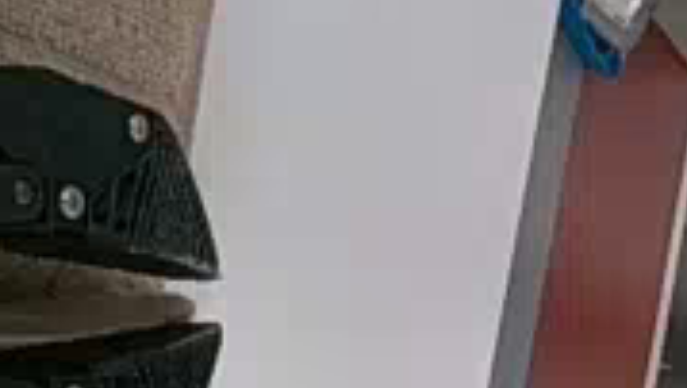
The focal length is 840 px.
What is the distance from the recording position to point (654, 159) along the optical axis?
101.81 inches

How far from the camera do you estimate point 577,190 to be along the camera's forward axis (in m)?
2.188

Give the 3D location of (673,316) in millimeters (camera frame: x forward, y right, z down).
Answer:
(2845, 1189, 436)

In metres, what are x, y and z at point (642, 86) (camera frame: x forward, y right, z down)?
(2.462, 0.904, -0.331)

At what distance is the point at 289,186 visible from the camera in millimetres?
301

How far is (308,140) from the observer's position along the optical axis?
12.05 inches

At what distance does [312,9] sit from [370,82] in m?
0.036

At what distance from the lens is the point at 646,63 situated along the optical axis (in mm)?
2459

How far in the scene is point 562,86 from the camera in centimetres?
207.2

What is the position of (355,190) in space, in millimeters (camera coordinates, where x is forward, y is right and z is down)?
(324, 5, -1)

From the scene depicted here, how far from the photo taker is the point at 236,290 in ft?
0.942

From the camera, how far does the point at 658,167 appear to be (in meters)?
2.611

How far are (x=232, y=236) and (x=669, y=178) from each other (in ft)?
8.759

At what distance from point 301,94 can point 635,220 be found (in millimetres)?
2381

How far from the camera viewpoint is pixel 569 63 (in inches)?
82.22
